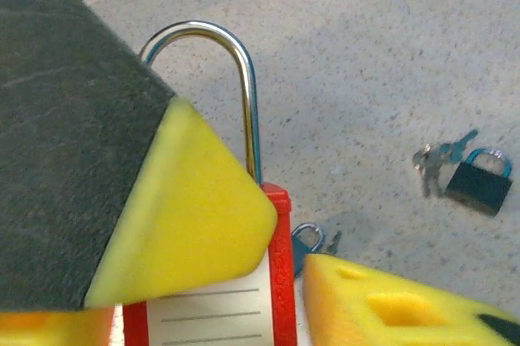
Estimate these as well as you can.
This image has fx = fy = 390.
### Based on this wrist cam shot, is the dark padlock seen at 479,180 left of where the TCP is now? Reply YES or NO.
NO

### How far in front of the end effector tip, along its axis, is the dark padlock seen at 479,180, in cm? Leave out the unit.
15.3

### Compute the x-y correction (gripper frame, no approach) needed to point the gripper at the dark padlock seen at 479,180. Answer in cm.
right 18.5 / down 7.4

